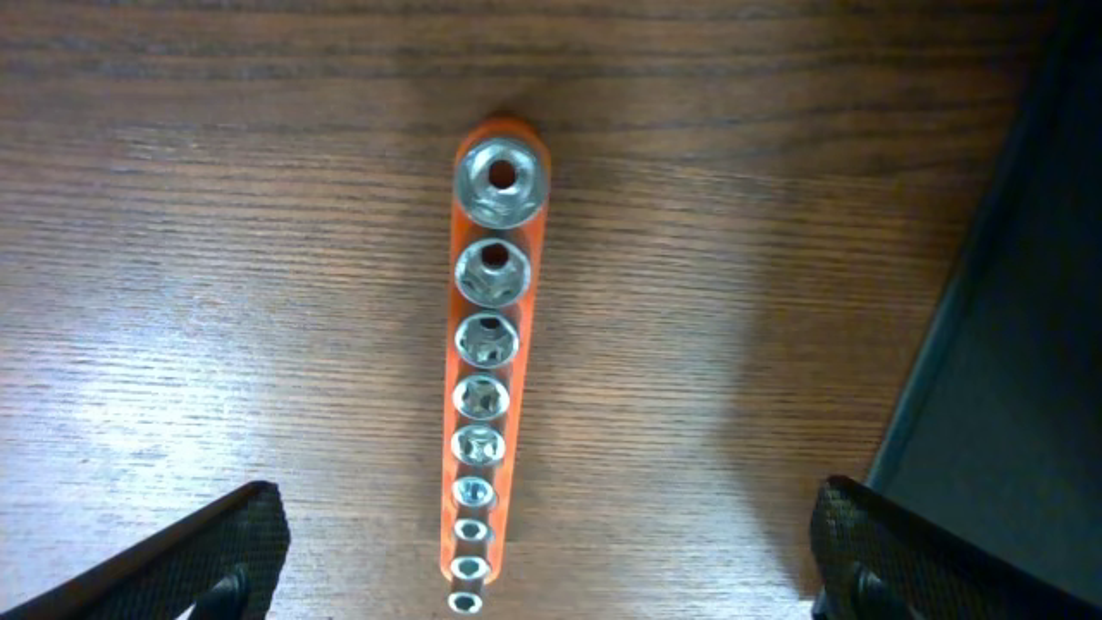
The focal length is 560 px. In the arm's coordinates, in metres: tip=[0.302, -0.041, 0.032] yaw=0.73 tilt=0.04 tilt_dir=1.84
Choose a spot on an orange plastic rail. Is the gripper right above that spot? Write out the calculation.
Orange plastic rail: at (529, 310)
Spot straight below the gripper: (547, 373)
Offset right in the picture ≈ -0.004 m
Offset up in the picture ≈ 0.022 m
Picture right, in the arm's axes = (cos(yaw), sin(yaw)) = (cos(0.73), sin(0.73)) = (0.745, 0.667)
Picture up, in the arm's axes = (-sin(yaw), cos(yaw)) = (-0.667, 0.745)
Move = offset right * picture right + offset up * picture up = -0.004 * (0.745, 0.667) + 0.022 * (-0.667, 0.745) = (-0.018, 0.014) m
New position = tip + move = (0.302, -0.041) + (-0.018, 0.014) = (0.284, -0.027) m
Distance to move = sqrt((-0.018)^2 + 0.014^2) = 0.023 m
Lined up (within 0.02 m)? 0.023 >= 0.02, so no
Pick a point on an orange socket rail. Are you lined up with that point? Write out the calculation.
Orange socket rail: at (488, 372)
Spot straight below the gripper: (547, 373)
Offset right in the picture ≈ -0.012 m
Offset up in the picture ≈ 0.012 m
Picture right, in the arm's axes = (cos(yaw), sin(yaw)) = (cos(0.73), sin(0.73)) = (0.745, 0.667)
Picture up, in the arm's axes = (-sin(yaw), cos(yaw)) = (-0.667, 0.745)
Move = offset right * picture right + offset up * picture up = -0.012 * (0.745, 0.667) + 0.012 * (-0.667, 0.745) = (-0.017, 0.001) m
New position = tip + move = (0.302, -0.041) + (-0.017, 0.001) = (0.285, -0.040) m
Distance to move = sqrt((-0.017)^2 + 0.001^2) = 0.017 m
Lined up (within 0.02 m)? 0.017 < 0.02, so yes
